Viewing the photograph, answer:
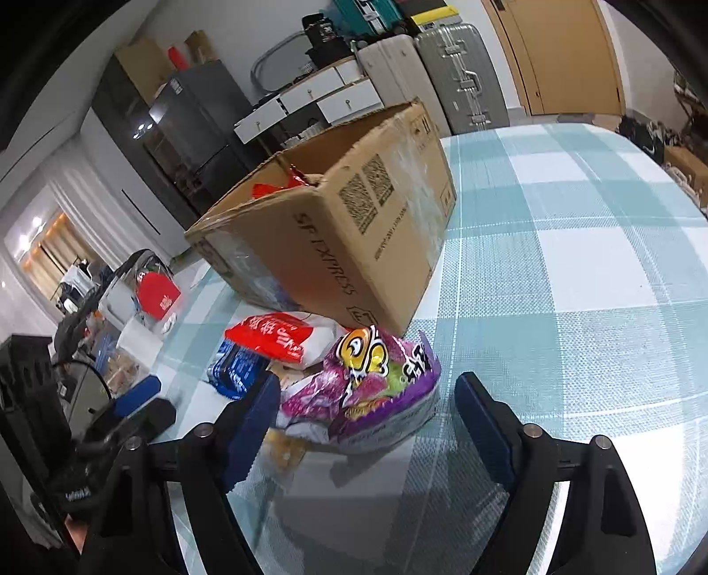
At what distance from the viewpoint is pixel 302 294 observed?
185 millimetres

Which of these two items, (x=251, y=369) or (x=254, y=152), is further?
(x=254, y=152)

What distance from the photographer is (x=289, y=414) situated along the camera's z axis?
119 mm

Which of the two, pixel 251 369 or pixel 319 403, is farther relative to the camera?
pixel 251 369

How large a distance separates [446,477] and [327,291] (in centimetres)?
12.5

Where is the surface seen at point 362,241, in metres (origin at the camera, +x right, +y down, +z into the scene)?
(-0.002, -0.031, 0.128)

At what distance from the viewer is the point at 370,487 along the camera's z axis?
0.417 ft

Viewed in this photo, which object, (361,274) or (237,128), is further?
(237,128)

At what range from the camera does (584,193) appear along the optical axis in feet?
0.611

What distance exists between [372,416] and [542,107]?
100.87 inches

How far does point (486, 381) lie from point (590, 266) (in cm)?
11.7

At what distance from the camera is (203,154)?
183.6 cm

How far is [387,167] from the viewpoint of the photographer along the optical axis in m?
0.140

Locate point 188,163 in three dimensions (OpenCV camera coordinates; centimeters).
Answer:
(-171.4, -137.1, 193.3)

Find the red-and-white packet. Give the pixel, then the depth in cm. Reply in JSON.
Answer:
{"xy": [279, 339], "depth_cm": 15.6}

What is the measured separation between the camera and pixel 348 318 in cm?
18.1

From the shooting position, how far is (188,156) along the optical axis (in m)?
1.857

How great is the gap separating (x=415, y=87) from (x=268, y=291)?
5.632 feet
